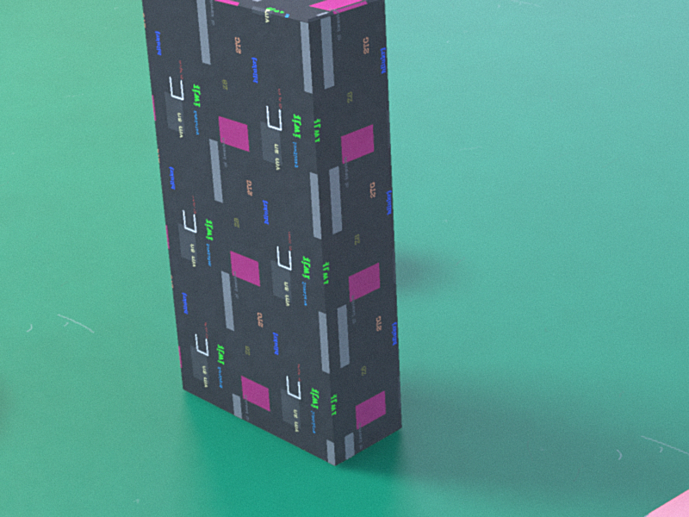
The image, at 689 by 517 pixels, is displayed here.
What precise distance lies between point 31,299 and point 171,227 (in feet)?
0.472

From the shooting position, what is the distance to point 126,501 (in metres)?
0.562

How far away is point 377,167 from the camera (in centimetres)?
54.8

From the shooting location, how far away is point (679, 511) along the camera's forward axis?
50.9 centimetres

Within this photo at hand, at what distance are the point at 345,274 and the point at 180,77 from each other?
93 millimetres

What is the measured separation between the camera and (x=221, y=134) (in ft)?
1.832

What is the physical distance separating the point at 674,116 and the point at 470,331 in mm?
286

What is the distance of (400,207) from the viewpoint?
795 millimetres

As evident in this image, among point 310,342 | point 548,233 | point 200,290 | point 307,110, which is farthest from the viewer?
point 548,233

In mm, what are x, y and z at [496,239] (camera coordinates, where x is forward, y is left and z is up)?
(752, -73, 9)

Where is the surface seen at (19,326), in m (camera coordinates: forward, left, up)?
(0.694, 0.143, -0.030)

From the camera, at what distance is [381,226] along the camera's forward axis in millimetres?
558

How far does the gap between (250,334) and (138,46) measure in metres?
0.528

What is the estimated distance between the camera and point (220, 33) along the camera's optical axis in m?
0.540

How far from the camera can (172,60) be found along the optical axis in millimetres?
565

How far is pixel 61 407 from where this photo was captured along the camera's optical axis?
62.6 centimetres

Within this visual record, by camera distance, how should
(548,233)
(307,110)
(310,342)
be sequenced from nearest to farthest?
(307,110), (310,342), (548,233)

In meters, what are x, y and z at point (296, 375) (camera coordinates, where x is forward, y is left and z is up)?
(0.574, 0.017, -0.043)

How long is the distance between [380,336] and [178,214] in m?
0.090

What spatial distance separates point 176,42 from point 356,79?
0.073 metres

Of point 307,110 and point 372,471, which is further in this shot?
point 372,471

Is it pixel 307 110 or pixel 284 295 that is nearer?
pixel 307 110
